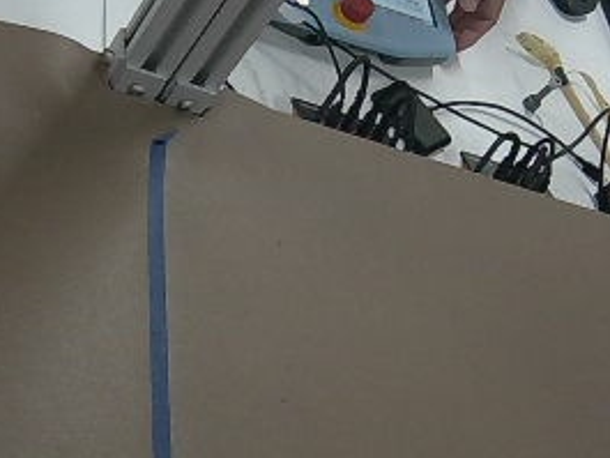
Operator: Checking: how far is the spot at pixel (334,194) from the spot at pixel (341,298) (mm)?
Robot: ~80 mm
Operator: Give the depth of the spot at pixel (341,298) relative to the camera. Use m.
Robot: Maybe 0.649 m.
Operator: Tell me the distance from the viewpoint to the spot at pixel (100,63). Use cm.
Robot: 63.9 cm from the camera.
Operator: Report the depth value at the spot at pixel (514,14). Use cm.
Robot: Approximately 116.6 cm.
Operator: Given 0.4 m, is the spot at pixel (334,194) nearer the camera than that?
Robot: No
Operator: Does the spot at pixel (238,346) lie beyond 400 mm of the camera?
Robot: Yes
